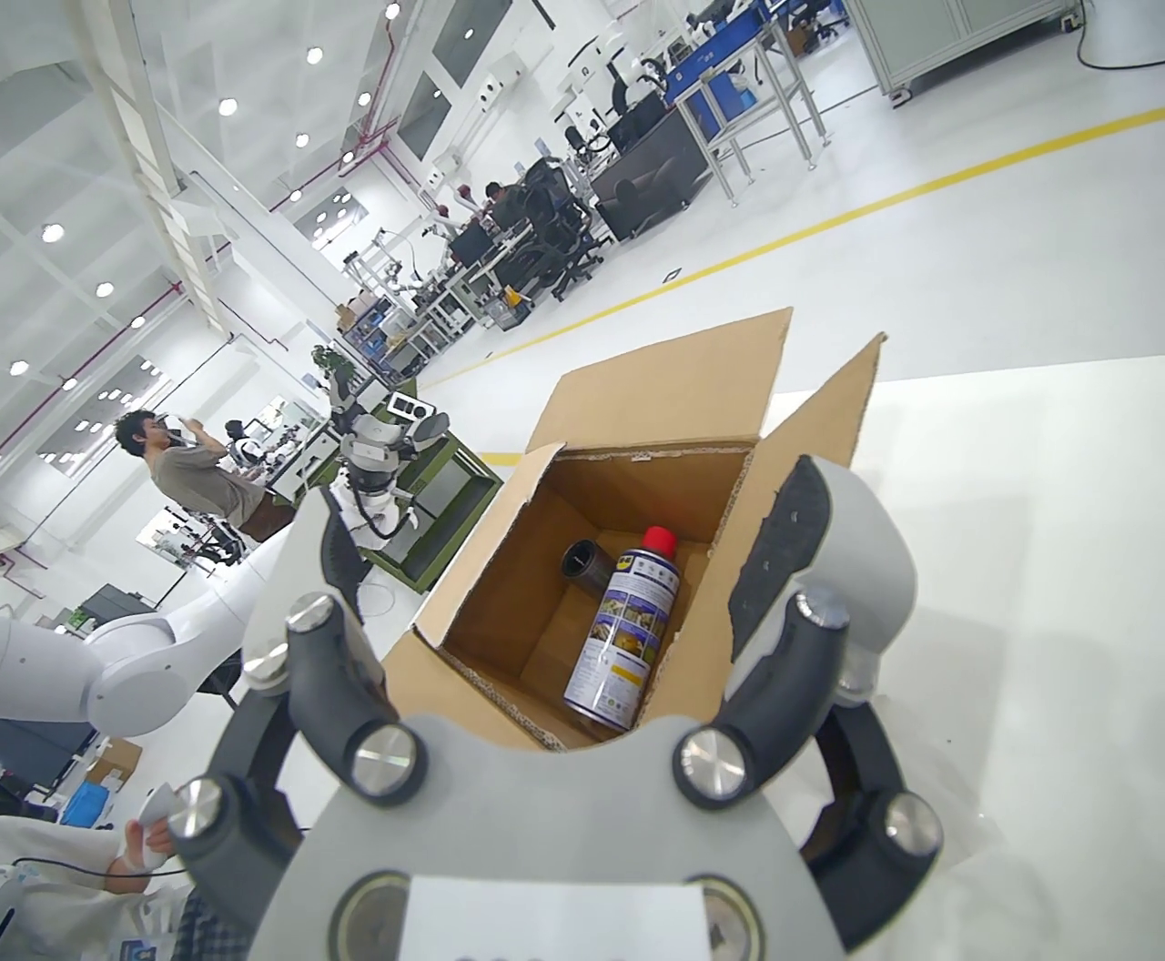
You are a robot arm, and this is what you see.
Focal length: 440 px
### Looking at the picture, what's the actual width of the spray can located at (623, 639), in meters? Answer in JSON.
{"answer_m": 0.065}

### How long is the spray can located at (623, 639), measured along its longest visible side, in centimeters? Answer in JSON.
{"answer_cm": 19.3}

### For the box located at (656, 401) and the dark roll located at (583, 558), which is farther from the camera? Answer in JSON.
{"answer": "dark roll"}

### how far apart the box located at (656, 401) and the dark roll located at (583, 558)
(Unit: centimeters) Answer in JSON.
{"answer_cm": 20.0}

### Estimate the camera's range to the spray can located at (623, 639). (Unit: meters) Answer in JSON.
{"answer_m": 0.391}

